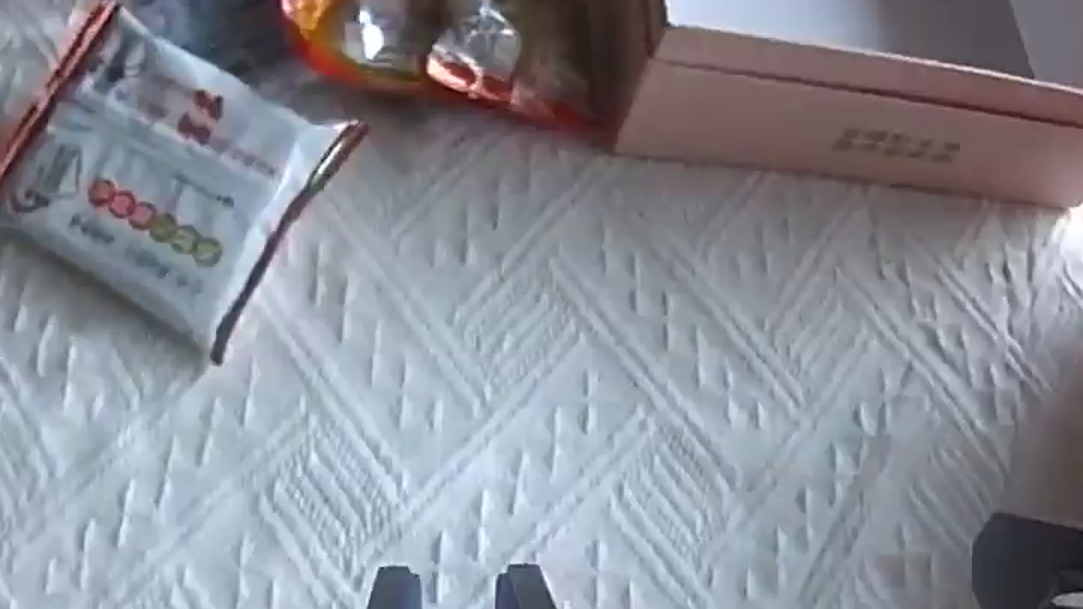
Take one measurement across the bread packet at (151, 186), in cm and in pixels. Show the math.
Actual span ≈ 7.7 cm
Endpoints: (98, 281), (218, 70)
Apparent span = sqrt((218 - 98)^2 + (281 - 70)^2) = 243 px
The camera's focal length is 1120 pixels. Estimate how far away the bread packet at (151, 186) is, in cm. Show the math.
Distance from the camera = focal length * actual span / apparent span = 1120 * 7.7 / 243 = 35.5 cm
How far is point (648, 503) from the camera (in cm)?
33.8
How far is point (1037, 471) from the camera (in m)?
0.355
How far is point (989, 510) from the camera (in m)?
0.347
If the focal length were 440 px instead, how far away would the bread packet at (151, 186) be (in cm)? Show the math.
Distance from the camera = focal length * actual span / apparent span = 440 * 7.7 / 243 = 13.9 cm
